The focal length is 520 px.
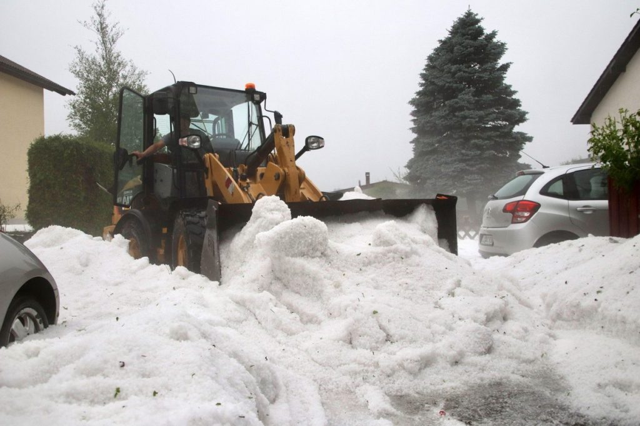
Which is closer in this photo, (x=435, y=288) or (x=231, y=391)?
(x=231, y=391)

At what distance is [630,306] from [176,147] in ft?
19.0

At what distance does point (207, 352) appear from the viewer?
8.89 feet

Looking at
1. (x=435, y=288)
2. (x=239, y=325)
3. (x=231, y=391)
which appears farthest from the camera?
(x=435, y=288)

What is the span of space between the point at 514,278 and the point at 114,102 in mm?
20562

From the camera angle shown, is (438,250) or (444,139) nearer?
(438,250)

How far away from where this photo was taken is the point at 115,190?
9039mm

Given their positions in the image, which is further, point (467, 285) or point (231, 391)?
point (467, 285)

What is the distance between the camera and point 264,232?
495 cm

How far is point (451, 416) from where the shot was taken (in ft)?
9.89

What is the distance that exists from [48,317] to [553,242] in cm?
648

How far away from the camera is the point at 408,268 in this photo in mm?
4902

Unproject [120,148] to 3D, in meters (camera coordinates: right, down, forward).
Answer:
(-3.18, -1.02, 8.36)

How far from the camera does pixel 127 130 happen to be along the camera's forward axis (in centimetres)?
859

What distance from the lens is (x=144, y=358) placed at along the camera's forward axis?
2537 mm

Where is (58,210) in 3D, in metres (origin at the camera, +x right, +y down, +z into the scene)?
(-7.01, -0.06, 14.04)

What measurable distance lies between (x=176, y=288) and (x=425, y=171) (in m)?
20.2

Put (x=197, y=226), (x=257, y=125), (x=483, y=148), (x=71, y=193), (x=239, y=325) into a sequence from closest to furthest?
1. (x=239, y=325)
2. (x=197, y=226)
3. (x=257, y=125)
4. (x=71, y=193)
5. (x=483, y=148)

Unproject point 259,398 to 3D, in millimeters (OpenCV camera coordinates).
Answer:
(-314, 967, 2725)

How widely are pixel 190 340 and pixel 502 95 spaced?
22599 millimetres

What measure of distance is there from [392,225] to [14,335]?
3.48m

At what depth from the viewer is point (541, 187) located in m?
7.46

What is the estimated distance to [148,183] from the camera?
8070 millimetres
